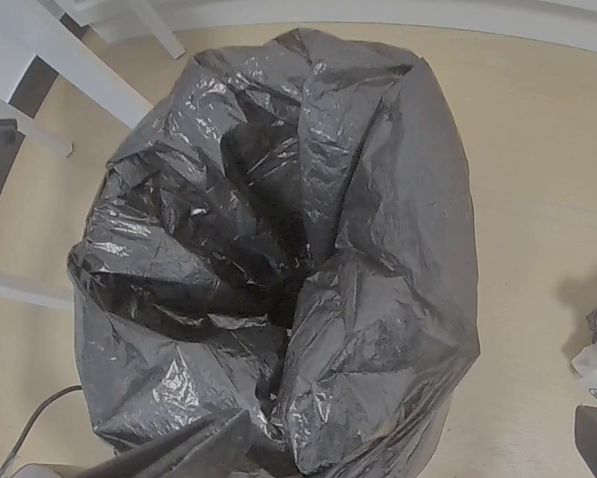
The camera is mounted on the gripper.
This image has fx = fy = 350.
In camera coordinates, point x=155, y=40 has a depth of 738 mm.
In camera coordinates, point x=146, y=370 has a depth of 157 mm.
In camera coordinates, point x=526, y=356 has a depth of 290 mm.
